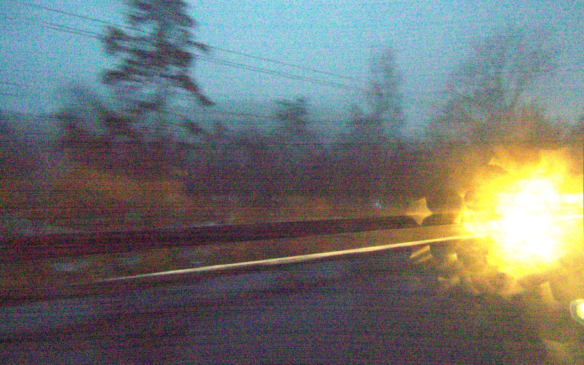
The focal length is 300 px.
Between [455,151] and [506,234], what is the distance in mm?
9911

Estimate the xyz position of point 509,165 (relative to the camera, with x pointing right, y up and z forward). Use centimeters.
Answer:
(2819, 238, 3931)

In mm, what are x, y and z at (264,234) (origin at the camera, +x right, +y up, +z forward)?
(-559, -890, 5571)

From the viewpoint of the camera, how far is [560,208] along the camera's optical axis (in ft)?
41.2

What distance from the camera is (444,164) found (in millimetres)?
45748

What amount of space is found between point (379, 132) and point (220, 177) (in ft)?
106

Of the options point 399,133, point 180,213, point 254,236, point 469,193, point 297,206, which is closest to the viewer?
point 254,236

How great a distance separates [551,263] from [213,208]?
1651 centimetres

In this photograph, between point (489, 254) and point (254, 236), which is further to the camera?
point (489, 254)

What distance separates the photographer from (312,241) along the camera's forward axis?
71.5ft

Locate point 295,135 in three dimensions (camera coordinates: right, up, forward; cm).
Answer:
(9, 460, 2936)

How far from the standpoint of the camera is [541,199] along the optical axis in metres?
26.5

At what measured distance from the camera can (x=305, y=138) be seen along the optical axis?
30.9m

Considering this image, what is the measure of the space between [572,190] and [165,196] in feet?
132

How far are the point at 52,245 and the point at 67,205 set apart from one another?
2101mm

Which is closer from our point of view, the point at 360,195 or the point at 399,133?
the point at 399,133

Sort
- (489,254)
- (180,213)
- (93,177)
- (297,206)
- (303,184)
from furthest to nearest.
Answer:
(303,184) > (297,206) > (180,213) > (93,177) > (489,254)

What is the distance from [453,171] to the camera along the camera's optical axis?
44951 mm

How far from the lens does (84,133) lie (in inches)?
1061

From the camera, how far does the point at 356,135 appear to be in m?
46.0

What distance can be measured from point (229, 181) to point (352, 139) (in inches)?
901

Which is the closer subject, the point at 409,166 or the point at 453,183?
the point at 409,166

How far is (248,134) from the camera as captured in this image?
3422 centimetres
